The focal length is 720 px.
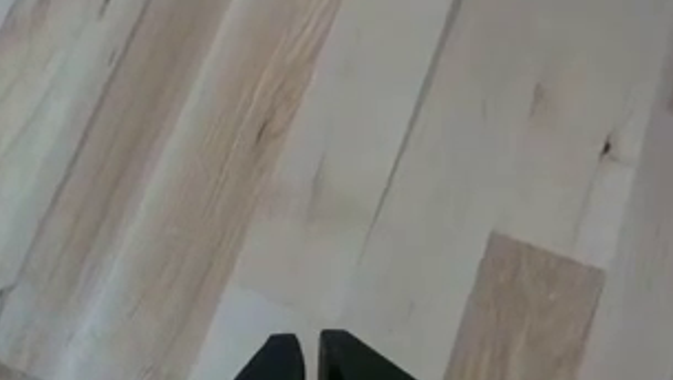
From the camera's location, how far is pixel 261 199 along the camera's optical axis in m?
0.281

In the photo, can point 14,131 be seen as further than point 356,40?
No

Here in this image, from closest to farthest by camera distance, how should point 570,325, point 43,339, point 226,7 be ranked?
point 43,339 < point 570,325 < point 226,7

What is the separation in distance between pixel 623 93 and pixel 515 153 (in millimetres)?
53

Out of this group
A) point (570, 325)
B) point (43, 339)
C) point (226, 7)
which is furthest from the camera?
point (226, 7)

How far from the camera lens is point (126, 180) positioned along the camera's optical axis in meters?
0.278

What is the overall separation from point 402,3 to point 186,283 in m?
0.150

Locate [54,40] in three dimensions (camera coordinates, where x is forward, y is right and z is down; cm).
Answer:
(29.4, -12.0, -6.3)

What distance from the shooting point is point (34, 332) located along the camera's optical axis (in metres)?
0.255

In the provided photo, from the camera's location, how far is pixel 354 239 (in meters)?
0.280

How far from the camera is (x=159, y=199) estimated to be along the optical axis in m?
0.277

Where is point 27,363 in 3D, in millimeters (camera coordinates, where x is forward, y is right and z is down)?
(251, -116, 65)

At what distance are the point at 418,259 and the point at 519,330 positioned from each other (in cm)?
4.5

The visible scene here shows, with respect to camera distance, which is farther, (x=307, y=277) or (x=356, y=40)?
(x=356, y=40)

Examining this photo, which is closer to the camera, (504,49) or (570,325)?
(570,325)

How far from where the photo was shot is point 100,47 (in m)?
0.295

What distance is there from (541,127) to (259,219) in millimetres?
120

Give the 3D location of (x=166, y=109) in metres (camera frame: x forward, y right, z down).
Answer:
(0.289, -0.070, -0.033)

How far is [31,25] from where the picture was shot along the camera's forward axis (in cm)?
29.5

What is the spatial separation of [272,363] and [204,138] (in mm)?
208

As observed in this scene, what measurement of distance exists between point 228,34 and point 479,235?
13.2 cm

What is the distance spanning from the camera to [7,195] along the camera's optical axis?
271 millimetres

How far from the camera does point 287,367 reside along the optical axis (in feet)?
0.293
